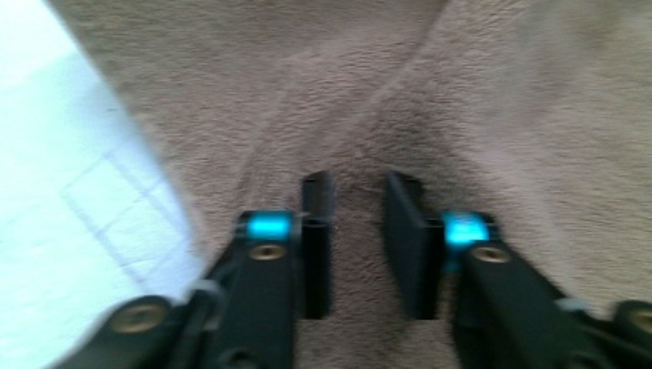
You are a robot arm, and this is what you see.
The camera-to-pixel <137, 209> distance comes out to 11.6 centimeters.
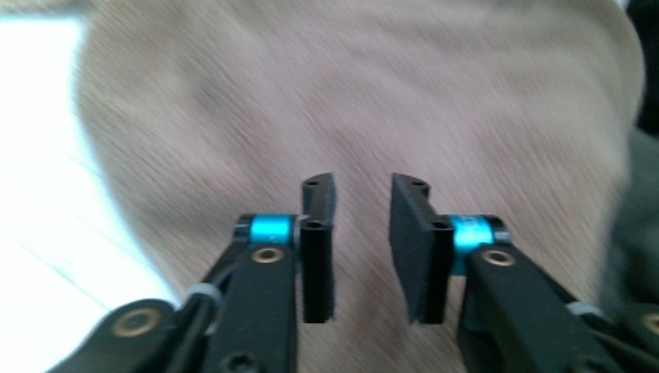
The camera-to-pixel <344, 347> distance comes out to 12.0 centimeters.
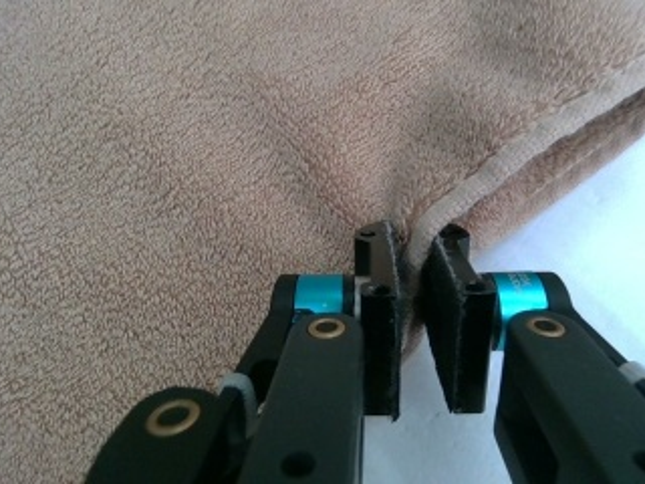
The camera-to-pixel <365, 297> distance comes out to 7.7 centimeters.
